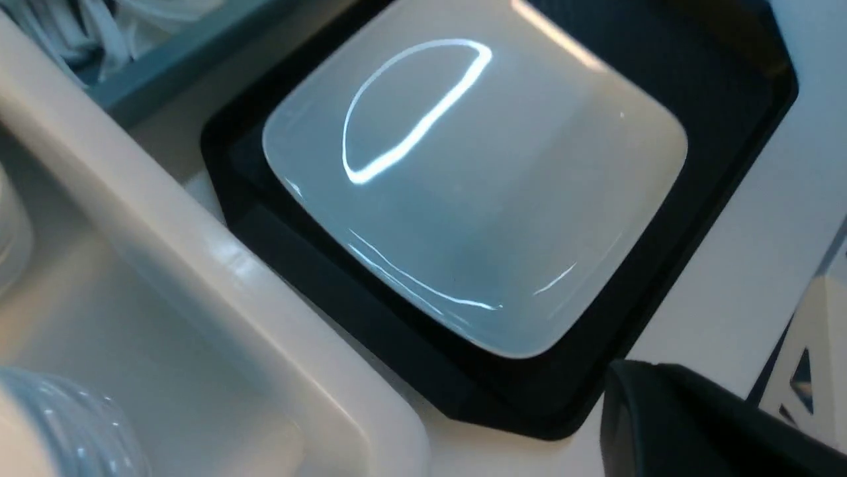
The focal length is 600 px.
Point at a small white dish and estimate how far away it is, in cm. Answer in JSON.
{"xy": [472, 151], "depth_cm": 42.1}
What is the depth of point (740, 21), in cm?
48.9
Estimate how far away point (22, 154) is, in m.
0.34
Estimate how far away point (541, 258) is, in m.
0.40
